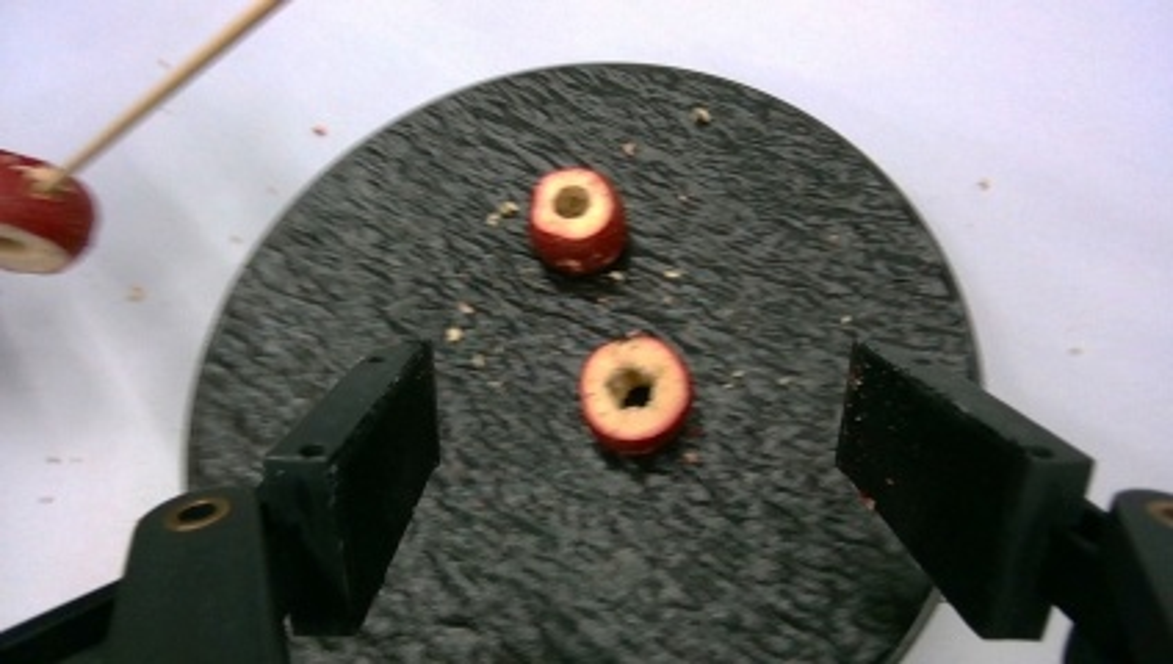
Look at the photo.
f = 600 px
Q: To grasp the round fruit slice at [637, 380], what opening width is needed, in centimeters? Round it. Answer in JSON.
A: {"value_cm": 3}
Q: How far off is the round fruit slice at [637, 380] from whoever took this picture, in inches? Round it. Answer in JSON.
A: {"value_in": 6}
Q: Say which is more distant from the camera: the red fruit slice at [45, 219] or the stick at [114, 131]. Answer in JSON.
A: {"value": "stick"}
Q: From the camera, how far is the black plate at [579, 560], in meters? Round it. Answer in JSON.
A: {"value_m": 0.15}
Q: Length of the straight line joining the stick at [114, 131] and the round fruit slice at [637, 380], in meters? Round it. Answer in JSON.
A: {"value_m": 0.27}
